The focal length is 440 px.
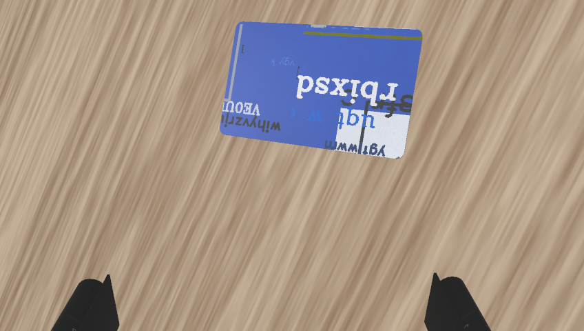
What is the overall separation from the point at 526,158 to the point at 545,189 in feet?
0.043

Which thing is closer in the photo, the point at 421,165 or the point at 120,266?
the point at 421,165

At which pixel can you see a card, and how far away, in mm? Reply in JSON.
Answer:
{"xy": [322, 86], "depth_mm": 195}

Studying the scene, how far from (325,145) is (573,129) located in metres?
0.094

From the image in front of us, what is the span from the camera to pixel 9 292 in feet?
0.819

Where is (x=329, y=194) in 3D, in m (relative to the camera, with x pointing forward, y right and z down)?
(0.192, 0.016, 0.013)

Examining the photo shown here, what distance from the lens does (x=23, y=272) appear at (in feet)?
0.810

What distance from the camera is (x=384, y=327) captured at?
18.1cm

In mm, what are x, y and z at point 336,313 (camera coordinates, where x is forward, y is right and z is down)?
(188, 19, 62)

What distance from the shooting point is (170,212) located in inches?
8.57

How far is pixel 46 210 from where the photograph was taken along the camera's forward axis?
244 millimetres

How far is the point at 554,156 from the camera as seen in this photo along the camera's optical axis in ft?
0.539

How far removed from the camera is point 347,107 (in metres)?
0.191

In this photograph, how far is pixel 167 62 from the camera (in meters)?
0.223

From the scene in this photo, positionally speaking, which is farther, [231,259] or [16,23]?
[16,23]

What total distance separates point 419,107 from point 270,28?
0.077 metres

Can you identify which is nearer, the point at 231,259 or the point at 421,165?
the point at 421,165
